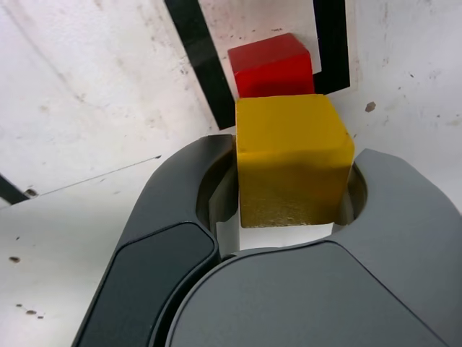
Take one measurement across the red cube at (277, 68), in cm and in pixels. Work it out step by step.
True size ~ 3.9 cm
Edge pixels: (235, 80), (310, 60)
Size in the image = sqrt((310 - 235)**2 + (80 - 60)**2) = 78 px
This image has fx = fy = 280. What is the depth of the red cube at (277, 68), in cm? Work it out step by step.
Distance = focal length * true size / size in the image = 280 * 3.9 / 78 = 14.0 cm
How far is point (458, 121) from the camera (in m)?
0.226
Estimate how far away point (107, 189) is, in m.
0.239
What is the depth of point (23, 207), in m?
0.243
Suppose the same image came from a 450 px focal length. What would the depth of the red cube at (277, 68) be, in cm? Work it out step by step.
Distance = focal length * true size / size in the image = 450 * 3.9 / 78 = 22.5 cm
